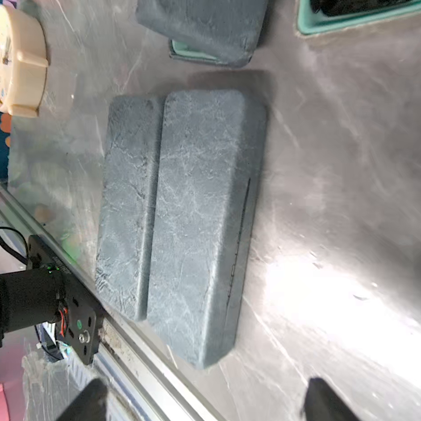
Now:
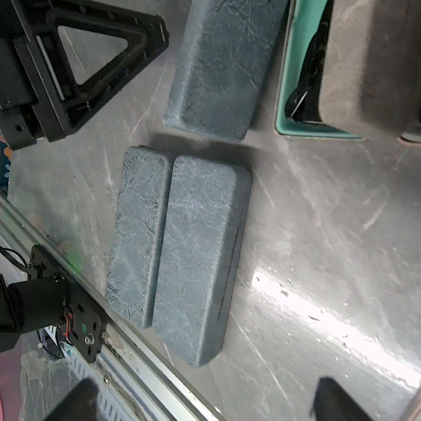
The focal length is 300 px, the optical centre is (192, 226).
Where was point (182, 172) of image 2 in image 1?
[175, 112]
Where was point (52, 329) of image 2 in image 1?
[50, 327]
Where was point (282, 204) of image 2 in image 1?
[311, 142]
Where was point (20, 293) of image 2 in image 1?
[7, 285]
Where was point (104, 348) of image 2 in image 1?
[102, 347]
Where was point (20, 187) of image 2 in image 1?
[18, 176]
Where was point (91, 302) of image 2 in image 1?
[86, 294]
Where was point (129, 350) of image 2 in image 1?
[127, 349]
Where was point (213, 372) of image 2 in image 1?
[224, 375]
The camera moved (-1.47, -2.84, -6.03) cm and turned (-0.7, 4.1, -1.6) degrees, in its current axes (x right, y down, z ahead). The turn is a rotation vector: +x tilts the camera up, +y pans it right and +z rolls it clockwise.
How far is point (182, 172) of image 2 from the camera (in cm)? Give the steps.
Same point in image 1: (175, 112)
Lens distortion: small, but non-square pixels can throw off triangulation
Depth ≈ 24.9 cm
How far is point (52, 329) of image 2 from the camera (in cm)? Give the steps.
Same point in image 1: (50, 327)
Lens distortion: small, but non-square pixels can throw off triangulation
Depth ≈ 44.1 cm
